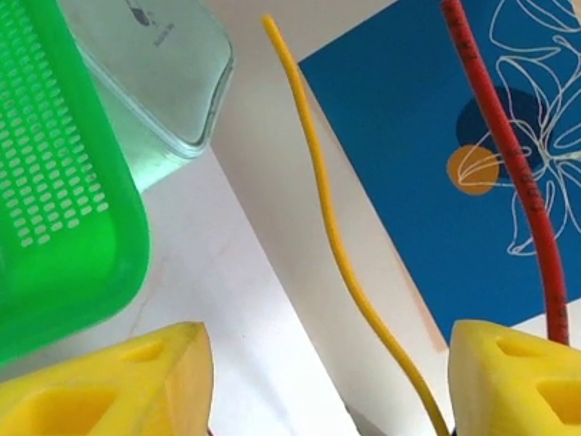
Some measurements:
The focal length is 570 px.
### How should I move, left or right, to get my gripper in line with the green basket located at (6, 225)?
Left.

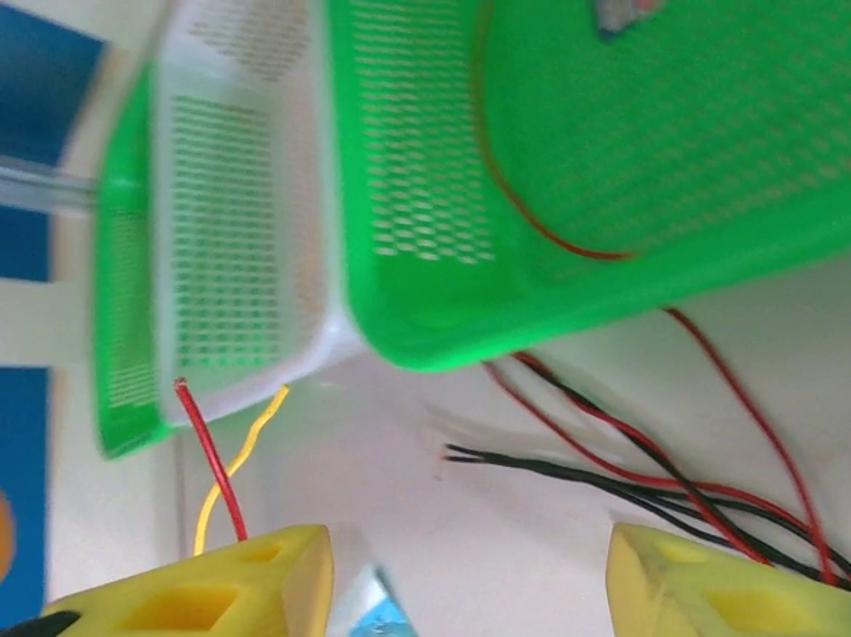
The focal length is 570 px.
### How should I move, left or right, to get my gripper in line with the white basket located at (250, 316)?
Left.

